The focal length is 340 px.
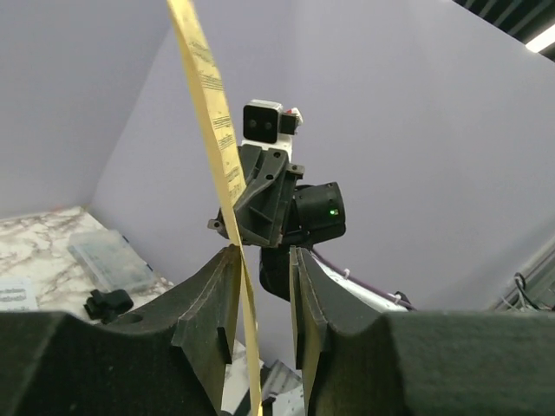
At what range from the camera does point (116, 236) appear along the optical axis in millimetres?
941

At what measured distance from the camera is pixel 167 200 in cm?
97.5

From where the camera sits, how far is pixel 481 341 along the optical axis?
0.03m

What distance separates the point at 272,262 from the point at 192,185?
58.0cm

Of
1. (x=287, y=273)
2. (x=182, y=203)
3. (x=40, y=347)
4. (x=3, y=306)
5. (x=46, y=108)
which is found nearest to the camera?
(x=40, y=347)

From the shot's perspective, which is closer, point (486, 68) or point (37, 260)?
point (486, 68)

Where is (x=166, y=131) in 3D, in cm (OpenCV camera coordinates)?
(-31.7, -22.5, 94.1)

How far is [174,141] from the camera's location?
0.94 meters

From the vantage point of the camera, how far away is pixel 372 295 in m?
0.50

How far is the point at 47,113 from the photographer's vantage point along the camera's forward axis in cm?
74.2

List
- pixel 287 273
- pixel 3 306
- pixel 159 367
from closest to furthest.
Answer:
pixel 159 367
pixel 287 273
pixel 3 306

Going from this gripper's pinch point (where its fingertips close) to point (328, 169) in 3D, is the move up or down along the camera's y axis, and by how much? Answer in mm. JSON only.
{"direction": "up", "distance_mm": 120}

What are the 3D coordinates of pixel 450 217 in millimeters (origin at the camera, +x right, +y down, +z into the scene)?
(374, 12, 744)

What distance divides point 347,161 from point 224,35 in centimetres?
42.9

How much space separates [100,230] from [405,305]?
0.80m

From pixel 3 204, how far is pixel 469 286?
3.609 feet

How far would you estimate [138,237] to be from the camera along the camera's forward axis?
3.369 feet

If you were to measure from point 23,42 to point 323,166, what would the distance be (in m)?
0.64

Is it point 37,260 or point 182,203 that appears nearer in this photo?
point 37,260

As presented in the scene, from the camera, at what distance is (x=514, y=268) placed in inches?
28.52

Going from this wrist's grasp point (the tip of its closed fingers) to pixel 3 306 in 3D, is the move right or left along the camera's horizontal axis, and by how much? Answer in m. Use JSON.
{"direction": "left", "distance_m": 0.521}

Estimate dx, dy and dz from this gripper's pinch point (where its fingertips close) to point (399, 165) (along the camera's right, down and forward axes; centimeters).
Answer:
(27.2, -12.2, 60.7)

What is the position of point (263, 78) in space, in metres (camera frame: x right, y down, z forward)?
(-0.041, -0.321, 0.811)

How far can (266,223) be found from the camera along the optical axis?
1.098 ft

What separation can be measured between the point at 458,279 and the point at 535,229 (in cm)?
18.5

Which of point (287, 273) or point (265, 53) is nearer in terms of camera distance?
point (287, 273)

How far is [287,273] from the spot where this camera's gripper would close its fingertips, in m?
0.29
